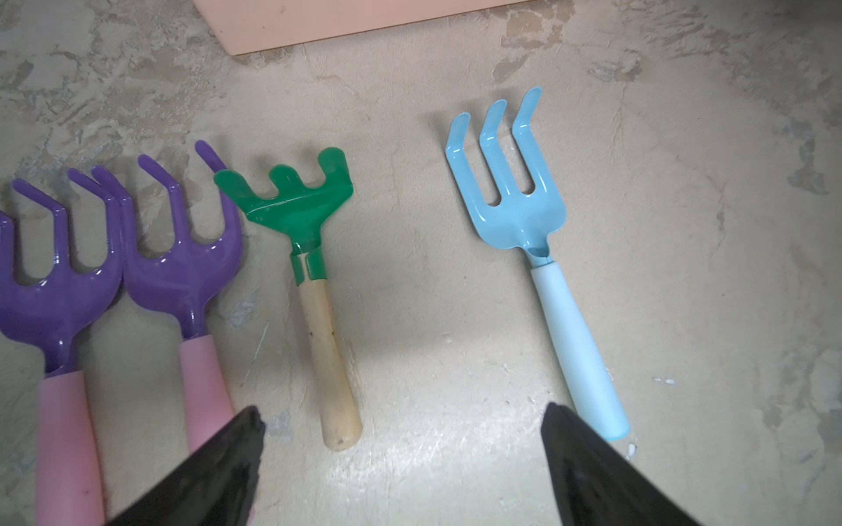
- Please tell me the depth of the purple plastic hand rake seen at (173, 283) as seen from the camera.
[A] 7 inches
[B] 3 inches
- [A] 7 inches
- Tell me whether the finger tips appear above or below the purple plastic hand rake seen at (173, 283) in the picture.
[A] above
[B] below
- [B] below
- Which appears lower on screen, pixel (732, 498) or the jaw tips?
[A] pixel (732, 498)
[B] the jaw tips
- [A] pixel (732, 498)
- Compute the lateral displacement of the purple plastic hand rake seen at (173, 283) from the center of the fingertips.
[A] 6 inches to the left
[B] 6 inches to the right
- [A] 6 inches to the left
